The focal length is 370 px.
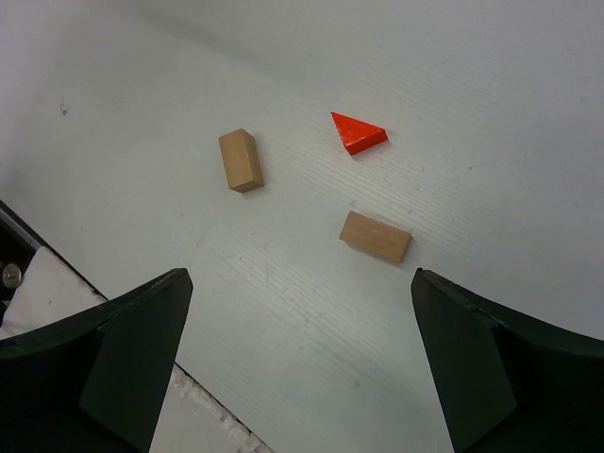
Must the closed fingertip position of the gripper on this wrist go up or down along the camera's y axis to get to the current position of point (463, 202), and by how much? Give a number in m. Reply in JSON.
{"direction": "up", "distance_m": 0.038}

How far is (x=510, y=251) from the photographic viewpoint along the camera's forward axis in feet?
0.897

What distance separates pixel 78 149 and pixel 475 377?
1.511ft

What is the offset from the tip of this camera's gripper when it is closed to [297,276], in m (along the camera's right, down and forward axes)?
(-0.001, 0.024, 0.175)

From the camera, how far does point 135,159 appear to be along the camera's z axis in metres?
0.394

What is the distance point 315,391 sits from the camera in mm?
310

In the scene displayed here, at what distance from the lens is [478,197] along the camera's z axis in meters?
0.284

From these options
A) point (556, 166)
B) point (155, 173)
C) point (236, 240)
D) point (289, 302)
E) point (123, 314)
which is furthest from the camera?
point (155, 173)

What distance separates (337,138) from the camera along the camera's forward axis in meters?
0.325

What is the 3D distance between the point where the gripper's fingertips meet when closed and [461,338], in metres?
0.066

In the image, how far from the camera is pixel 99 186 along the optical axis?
0.407m

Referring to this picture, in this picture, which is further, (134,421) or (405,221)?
(405,221)

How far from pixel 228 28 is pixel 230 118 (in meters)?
0.095

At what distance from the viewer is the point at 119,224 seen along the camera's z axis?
15.48 inches

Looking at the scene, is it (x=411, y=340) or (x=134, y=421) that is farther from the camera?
(x=411, y=340)

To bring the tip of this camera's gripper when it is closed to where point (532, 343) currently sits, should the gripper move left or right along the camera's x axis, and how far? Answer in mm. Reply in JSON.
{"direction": "right", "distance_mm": 45}

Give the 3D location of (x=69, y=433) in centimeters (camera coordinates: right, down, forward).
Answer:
(-4.7, 4.2, 7.5)

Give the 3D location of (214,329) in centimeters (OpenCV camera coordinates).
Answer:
(-7.8, 9.8, 34.6)

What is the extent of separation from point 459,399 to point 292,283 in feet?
0.749

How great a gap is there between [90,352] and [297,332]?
0.252 m

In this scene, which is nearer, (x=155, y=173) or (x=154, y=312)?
(x=154, y=312)

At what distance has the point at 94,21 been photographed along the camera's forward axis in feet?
1.423

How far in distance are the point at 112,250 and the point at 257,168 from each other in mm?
187

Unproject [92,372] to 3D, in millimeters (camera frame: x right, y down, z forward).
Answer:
(-46, 33, 81)

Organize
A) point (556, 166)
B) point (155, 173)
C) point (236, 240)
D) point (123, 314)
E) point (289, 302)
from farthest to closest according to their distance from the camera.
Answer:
point (155, 173) > point (236, 240) > point (289, 302) > point (556, 166) > point (123, 314)

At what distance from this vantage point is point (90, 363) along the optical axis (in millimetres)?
81

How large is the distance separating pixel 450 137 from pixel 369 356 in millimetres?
187
